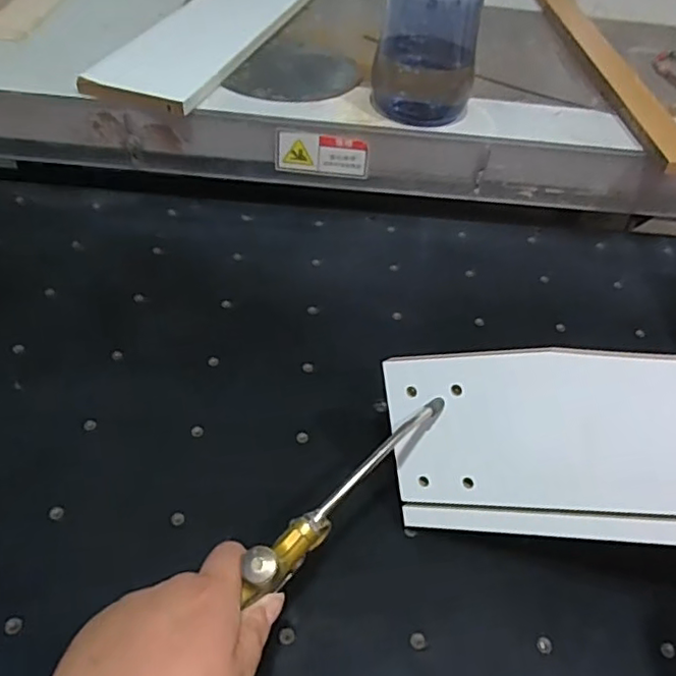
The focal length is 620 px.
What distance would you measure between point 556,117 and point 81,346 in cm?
56.1

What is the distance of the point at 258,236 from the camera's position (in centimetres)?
68.4

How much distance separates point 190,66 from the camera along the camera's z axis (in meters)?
0.69

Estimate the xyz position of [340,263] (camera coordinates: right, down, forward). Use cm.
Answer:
(0.3, -7.9, 65.8)

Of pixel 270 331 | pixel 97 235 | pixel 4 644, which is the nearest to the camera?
pixel 4 644

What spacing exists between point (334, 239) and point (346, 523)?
1.119 ft

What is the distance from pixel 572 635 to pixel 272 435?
25.8cm

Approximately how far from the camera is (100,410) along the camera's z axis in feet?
1.67

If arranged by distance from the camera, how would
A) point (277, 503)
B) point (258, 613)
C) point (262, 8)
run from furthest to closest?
1. point (262, 8)
2. point (277, 503)
3. point (258, 613)

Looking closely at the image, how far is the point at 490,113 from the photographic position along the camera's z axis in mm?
688

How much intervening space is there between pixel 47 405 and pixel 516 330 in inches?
16.87

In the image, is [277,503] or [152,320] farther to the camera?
[152,320]

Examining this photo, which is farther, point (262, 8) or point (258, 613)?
point (262, 8)

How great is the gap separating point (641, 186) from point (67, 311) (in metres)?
0.61

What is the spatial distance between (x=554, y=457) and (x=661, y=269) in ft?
1.34

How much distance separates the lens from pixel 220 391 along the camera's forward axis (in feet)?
1.74

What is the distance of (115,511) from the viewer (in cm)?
44.9

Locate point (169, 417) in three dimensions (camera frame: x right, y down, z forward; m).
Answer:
(-0.136, 0.065, 0.507)

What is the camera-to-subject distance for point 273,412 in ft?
1.70

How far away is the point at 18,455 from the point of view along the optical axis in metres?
0.48

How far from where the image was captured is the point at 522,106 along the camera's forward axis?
0.71 meters

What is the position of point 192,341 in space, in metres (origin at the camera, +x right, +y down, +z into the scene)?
(-0.132, 0.003, 0.569)

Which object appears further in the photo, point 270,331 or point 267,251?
point 267,251
